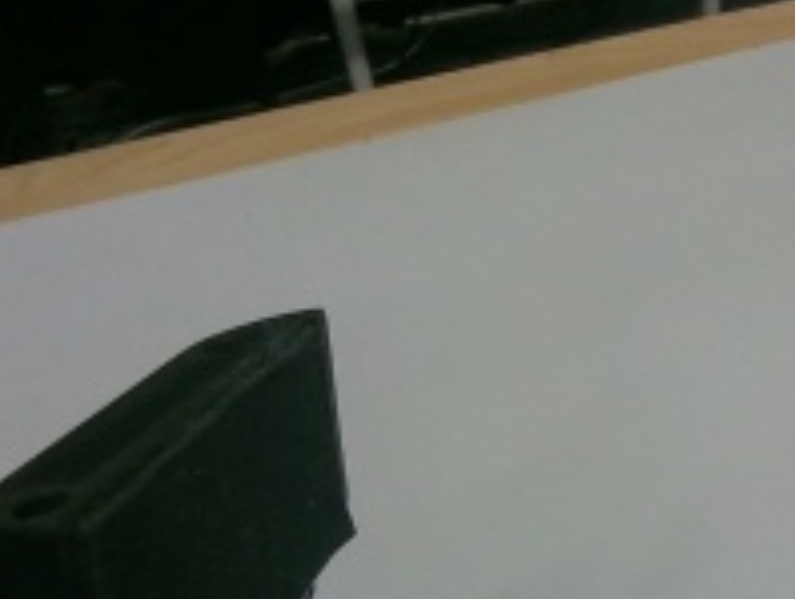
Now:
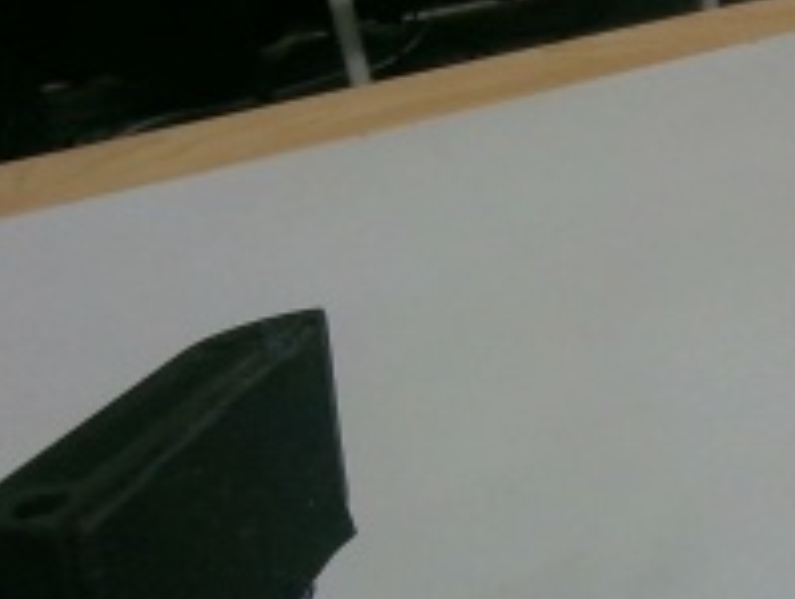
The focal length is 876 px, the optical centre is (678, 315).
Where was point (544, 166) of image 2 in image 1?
[546, 172]
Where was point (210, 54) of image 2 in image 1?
[213, 58]
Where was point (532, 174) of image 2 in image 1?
[534, 180]
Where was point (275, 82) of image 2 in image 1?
[277, 86]
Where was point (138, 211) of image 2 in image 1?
[142, 215]
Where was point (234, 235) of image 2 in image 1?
[238, 239]
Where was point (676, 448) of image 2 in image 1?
[679, 453]
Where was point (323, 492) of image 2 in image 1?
on the gripper
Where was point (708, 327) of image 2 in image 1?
[711, 333]
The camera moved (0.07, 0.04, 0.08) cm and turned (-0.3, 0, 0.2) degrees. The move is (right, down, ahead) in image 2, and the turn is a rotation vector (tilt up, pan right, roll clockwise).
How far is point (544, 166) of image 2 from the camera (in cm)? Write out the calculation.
Same point in image 1: (546, 172)
Lens distortion: small
With the camera's turn undone = (546, 172) rotated by (0.3, 0, -0.2) degrees = (545, 168)
Parallax in y = 168 − 166 = 2 px, too small to triangulate
Depth ≈ 35.3 cm
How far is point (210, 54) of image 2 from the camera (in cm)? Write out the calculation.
Same point in image 1: (213, 58)
Lens distortion: small
With the camera's turn undone = (213, 58) rotated by (0.3, 0, -0.2) degrees = (211, 55)
Parallax in x = 211 − 210 = 1 px, too small to triangulate
Depth ≈ 165.2 cm
